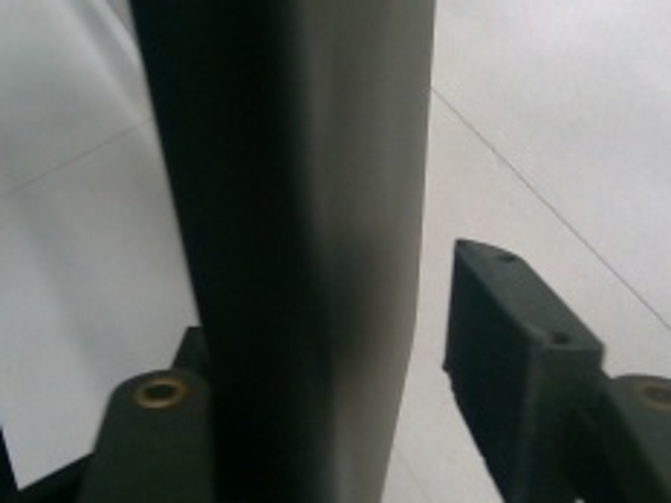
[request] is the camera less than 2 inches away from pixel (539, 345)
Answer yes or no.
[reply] No.
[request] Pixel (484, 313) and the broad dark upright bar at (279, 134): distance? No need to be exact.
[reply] 2 inches.
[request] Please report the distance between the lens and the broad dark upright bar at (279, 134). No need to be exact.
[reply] 2 inches.
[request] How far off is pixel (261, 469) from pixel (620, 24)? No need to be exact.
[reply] 10 inches.
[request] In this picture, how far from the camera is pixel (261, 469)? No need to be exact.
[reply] 3 inches.
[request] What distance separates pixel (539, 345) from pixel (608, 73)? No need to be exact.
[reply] 8 inches.
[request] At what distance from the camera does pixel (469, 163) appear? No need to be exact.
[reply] 9 inches.
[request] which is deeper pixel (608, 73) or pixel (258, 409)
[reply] Pixel (608, 73).
